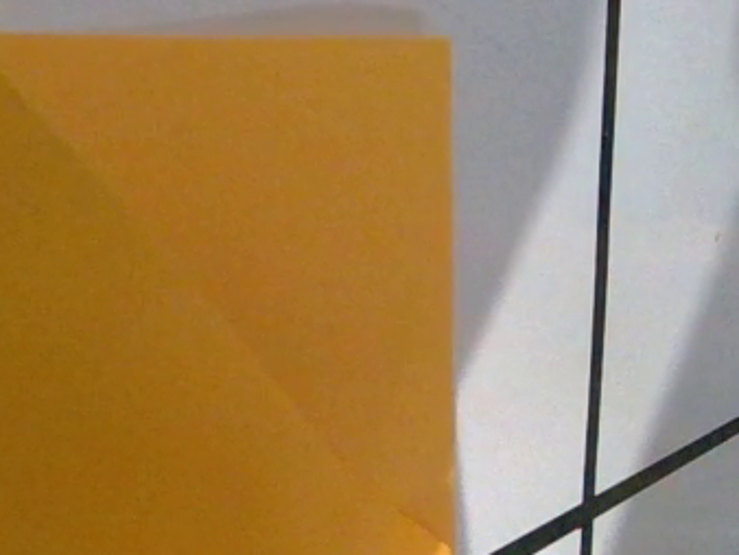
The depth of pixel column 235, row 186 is 7.9 cm.
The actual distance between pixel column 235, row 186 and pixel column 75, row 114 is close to 1.7 cm.
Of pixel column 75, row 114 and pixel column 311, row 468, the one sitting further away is pixel column 311, row 468.
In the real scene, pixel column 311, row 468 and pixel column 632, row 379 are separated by 7.7 cm, point to point.
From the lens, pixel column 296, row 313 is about 8.6 cm away.
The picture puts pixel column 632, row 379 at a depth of 14.7 cm.
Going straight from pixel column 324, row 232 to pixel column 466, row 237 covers 2.6 cm.
